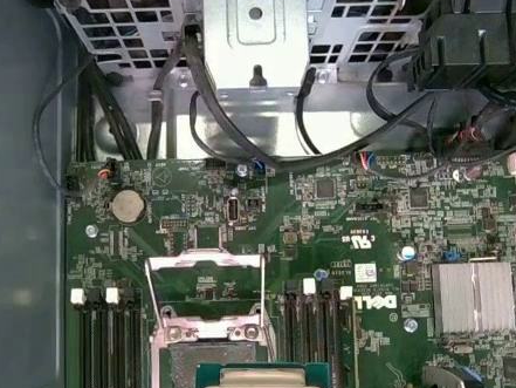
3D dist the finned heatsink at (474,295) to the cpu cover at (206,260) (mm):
162
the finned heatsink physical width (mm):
47
